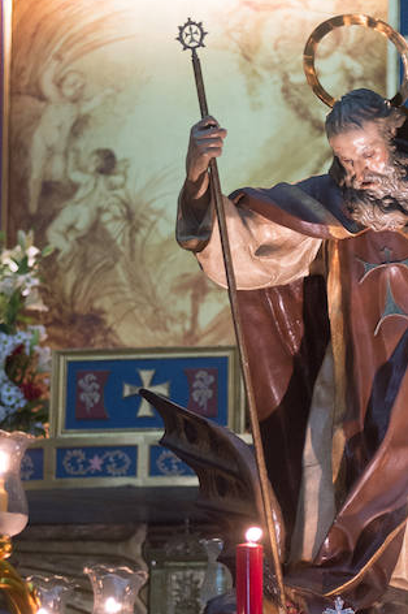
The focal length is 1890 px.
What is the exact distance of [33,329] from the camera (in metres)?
7.27

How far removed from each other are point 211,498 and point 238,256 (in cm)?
64

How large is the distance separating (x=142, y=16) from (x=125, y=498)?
2.25 meters

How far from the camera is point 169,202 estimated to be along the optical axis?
7.93 m

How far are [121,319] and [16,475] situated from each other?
4.19 m

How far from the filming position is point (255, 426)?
444cm

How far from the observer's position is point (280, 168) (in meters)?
7.88

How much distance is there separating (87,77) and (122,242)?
29.3 inches

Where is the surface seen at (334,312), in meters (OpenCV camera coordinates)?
(0.33, 0.01, 4.77)

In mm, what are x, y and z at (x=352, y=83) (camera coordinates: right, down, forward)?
(618, -924, 7886)

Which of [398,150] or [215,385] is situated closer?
[398,150]

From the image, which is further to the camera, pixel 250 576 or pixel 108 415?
pixel 108 415

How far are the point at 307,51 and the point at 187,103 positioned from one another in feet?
10.6

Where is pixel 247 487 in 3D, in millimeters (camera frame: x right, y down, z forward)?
(104, 431, 4519)

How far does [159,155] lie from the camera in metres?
7.97

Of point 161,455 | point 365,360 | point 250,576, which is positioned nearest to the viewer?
point 250,576

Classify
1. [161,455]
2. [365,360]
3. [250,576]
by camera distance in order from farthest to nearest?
1. [161,455]
2. [365,360]
3. [250,576]

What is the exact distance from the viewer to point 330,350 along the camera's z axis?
482 cm

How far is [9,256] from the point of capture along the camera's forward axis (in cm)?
733

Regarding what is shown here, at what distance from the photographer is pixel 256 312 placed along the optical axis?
16.0 ft

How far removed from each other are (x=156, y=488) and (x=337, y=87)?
6.66 ft

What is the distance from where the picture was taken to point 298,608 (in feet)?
13.8

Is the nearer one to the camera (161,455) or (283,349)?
(283,349)
